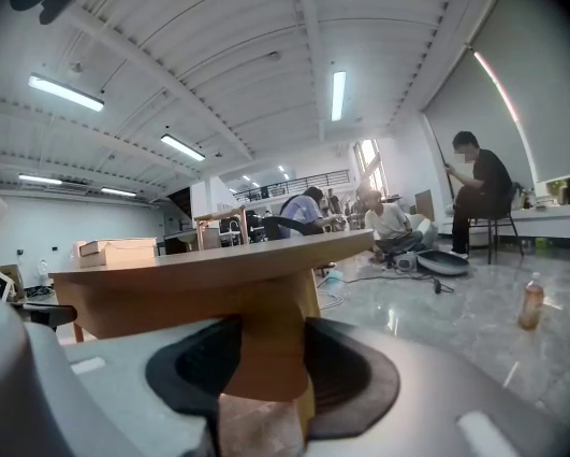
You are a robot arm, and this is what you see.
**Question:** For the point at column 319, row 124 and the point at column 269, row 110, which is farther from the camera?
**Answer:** The point at column 319, row 124.

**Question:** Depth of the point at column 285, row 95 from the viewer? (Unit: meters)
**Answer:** 2.49 metres.

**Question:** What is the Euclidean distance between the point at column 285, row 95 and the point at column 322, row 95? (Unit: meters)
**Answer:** 0.69 metres.

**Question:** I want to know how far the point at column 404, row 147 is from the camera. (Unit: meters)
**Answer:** 3.30 metres.

